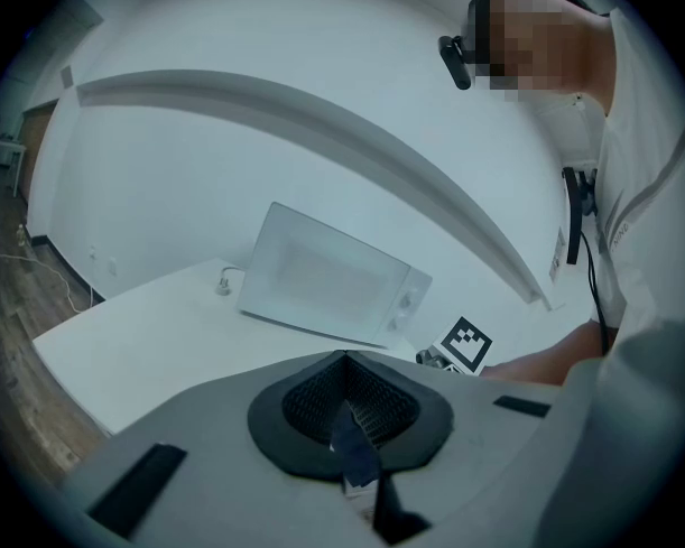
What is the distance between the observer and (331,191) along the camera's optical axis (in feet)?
2.335

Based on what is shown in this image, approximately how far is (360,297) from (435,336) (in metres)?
0.959

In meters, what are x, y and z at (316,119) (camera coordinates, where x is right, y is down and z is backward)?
(-0.121, -0.713, -0.605)

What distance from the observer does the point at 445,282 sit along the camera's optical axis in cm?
95.2

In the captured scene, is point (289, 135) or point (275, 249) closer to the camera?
point (275, 249)

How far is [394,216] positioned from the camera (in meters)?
0.792

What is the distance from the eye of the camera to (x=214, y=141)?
0.549 meters

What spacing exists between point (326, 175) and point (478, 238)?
1.024 meters

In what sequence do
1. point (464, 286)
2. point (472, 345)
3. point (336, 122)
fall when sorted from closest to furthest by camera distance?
point (472, 345) → point (336, 122) → point (464, 286)

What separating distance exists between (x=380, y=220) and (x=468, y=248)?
644 millimetres

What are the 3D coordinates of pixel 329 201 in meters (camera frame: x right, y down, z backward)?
(-0.061, -0.329, -0.721)

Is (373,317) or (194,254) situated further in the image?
(194,254)

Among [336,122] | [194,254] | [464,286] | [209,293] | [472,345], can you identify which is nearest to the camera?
[472,345]

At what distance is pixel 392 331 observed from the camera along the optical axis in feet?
1.534

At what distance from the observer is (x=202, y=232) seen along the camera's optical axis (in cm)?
64.6

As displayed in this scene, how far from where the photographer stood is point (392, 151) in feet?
2.131

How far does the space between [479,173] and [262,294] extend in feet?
3.601

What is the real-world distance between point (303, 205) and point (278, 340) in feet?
1.899

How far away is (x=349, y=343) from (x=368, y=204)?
0.613 metres

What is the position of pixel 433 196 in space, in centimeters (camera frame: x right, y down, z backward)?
(49.5, -42.0, -80.2)

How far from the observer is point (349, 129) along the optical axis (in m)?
0.610

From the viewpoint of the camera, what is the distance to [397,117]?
0.526 meters

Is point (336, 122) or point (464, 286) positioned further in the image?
point (464, 286)
